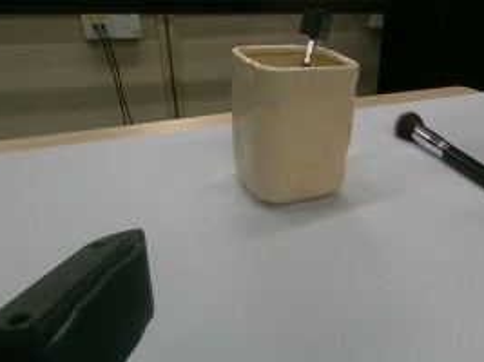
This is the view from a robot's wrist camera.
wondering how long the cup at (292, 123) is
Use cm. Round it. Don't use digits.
Thirteen centimetres.
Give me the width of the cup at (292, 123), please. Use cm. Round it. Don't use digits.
Nine centimetres.
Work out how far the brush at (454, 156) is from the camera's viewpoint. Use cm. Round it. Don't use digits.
Forty centimetres.
